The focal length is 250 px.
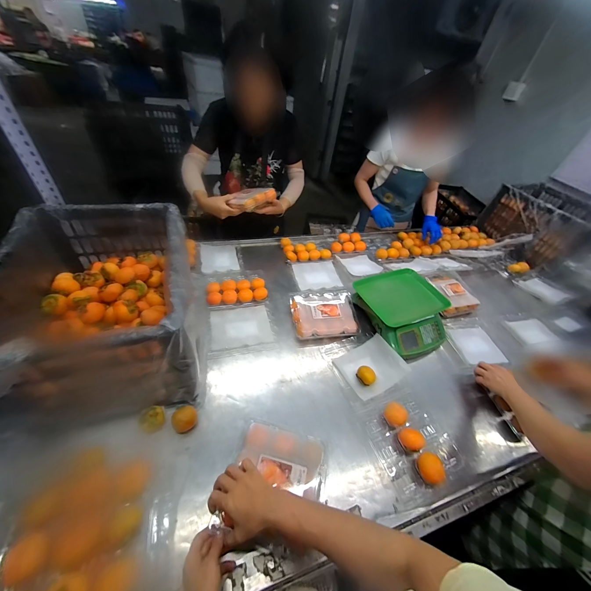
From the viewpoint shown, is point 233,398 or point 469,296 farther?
point 469,296

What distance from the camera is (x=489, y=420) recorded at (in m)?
0.707

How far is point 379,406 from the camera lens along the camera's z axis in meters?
0.684

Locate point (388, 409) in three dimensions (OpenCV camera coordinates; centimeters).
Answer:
(24.5, 29.8, 65.3)

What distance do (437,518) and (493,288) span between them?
38.63 inches

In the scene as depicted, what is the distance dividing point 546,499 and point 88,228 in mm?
1329

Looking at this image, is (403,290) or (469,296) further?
(469,296)

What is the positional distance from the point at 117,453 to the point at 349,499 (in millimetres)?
490

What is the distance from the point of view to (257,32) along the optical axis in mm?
783

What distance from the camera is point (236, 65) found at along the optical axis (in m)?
0.837

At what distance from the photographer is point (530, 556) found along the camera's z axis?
0.544m

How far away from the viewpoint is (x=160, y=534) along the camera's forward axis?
1.466ft

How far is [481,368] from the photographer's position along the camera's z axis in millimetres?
735

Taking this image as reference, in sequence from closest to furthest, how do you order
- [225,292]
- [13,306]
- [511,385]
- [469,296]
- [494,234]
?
[13,306] → [511,385] → [225,292] → [469,296] → [494,234]

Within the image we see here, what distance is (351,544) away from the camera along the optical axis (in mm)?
346

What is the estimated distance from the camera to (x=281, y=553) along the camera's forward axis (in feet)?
1.518

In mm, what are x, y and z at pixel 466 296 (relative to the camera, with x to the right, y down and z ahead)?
(692, 4, 1004)

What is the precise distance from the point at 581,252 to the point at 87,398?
184.4cm

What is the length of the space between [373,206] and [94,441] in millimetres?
1372

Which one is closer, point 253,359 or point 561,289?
point 253,359

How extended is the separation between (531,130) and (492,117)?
0.916ft

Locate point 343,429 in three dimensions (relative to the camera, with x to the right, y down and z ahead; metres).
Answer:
(0.123, 0.342, 0.634)

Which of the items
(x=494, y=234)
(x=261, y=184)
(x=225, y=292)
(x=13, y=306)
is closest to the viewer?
(x=13, y=306)
